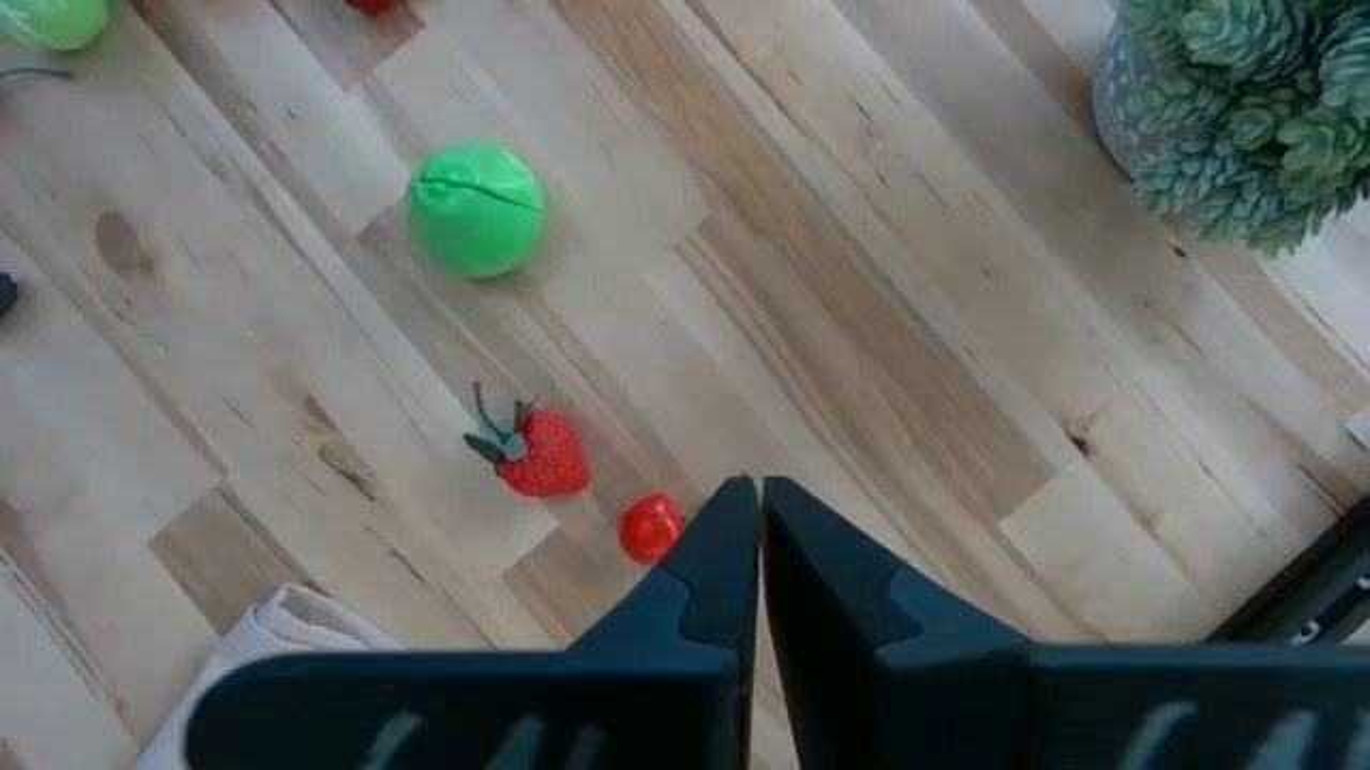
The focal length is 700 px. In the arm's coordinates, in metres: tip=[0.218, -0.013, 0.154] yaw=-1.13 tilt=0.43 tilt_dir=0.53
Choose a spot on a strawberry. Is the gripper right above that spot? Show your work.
Strawberry: pixel (536, 456)
Going straight down, the gripper lands at: (740, 460)
Error right in the picture ≈ -0.075 m
Error up in the picture ≈ 0.002 m
Picture right, in the arm's axes = (cos(yaw), sin(yaw)) = (cos(-1.13), sin(-1.13)) = (0.427, -0.904)
Picture up, in the arm's axes = (-sin(yaw), cos(yaw)) = (0.904, 0.427)
Move = error right * picture right + error up * picture up = -0.075 * (0.427, -0.904) + 0.002 * (0.904, 0.427) = (-0.030, 0.069) m
New position = tip + move = (0.218, -0.013) + (-0.030, 0.069) = (0.188, 0.056) m
Length of the move = sqrt((-0.030)^2 + 0.069^2) = 0.075 m
Lined up (within 0.02 m)? 0.075 >= 0.02, so no
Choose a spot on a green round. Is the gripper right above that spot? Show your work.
Green round: pixel (474, 185)
Going straight down, the gripper lands at: (740, 460)
Error right in the picture ≈ -0.088 m
Error up in the picture ≈ 0.092 m
Picture right, in the arm's axes = (cos(yaw), sin(yaw)) = (cos(-1.13), sin(-1.13)) = (0.427, -0.904)
Picture up, in the arm's axes = (-sin(yaw), cos(yaw)) = (0.904, 0.427)
Move = error right * picture right + error up * picture up = -0.088 * (0.427, -0.904) + 0.092 * (0.904, 0.427) = (0.046, 0.119) m
New position = tip + move = (0.218, -0.013) + (0.046, 0.119) = (0.264, 0.106) m
Length of the move = sqrt(0.046^2 + 0.119^2) = 0.128 m
Lined up (within 0.02 m)? 0.128 >= 0.02, so no
